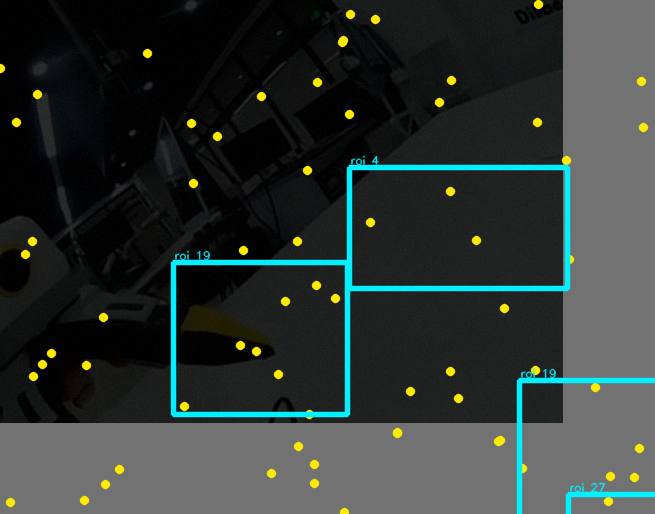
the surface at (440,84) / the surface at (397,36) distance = 0.42 m.
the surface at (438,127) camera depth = 0.82 m.
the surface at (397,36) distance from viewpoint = 2.09 m.
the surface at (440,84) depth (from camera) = 2.04 m.
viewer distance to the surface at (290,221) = 2.30 m.
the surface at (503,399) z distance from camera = 0.14 m.
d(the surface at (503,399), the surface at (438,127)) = 0.80 m.
